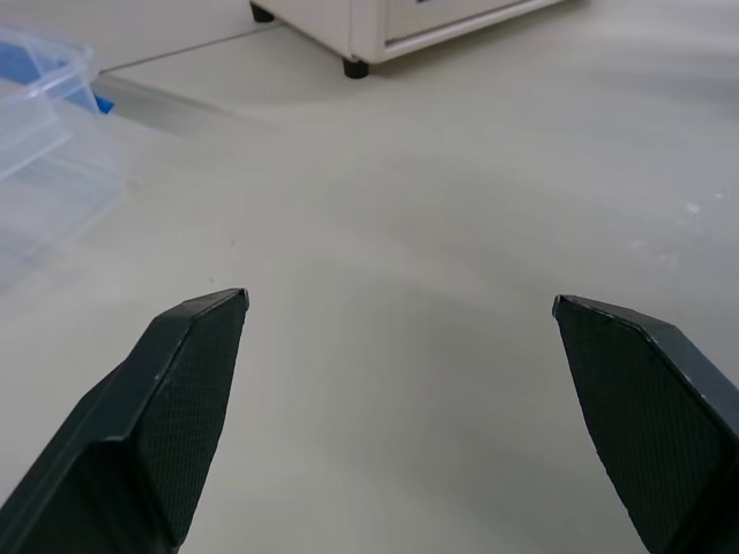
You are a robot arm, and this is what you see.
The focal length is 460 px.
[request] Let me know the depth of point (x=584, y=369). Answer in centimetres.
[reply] roughly 8.7cm
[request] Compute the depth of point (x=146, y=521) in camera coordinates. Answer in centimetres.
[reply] roughly 6.3cm
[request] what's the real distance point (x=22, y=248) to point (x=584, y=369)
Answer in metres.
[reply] roughly 0.243m
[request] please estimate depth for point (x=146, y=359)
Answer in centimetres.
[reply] roughly 6.5cm
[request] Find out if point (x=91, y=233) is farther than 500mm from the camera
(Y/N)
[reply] N
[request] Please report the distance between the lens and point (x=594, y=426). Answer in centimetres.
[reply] roughly 8.3cm
